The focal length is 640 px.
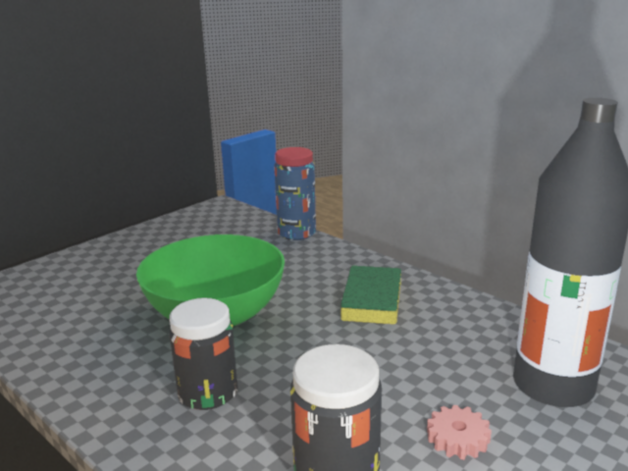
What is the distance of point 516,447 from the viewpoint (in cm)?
61.0

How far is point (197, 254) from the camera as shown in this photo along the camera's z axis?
0.901 m

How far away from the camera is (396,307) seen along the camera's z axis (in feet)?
2.638

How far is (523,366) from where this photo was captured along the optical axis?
0.675 metres

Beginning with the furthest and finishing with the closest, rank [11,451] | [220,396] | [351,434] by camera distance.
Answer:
[11,451], [220,396], [351,434]

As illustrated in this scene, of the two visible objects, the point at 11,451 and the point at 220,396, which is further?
the point at 11,451

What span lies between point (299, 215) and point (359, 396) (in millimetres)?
535

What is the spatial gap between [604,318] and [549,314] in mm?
54

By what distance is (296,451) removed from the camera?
22.02 inches

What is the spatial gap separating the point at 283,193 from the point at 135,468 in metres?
0.513

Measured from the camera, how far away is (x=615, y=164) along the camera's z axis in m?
0.567

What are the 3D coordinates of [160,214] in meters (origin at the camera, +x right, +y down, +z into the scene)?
(-0.282, -0.039, 1.194)

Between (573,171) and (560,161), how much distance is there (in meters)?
0.018

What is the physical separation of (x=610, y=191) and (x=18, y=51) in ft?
2.674

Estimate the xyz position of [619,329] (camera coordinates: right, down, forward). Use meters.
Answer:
(0.553, 0.170, 1.141)

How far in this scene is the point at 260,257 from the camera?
887mm

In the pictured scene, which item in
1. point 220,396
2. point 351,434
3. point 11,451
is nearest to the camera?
point 351,434

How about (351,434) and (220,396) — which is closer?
(351,434)

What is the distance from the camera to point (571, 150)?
1.904 feet

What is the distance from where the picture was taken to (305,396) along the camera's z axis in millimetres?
525

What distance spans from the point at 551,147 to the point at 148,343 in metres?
0.763

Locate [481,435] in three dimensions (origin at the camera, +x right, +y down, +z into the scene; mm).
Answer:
(160, 191, 608)
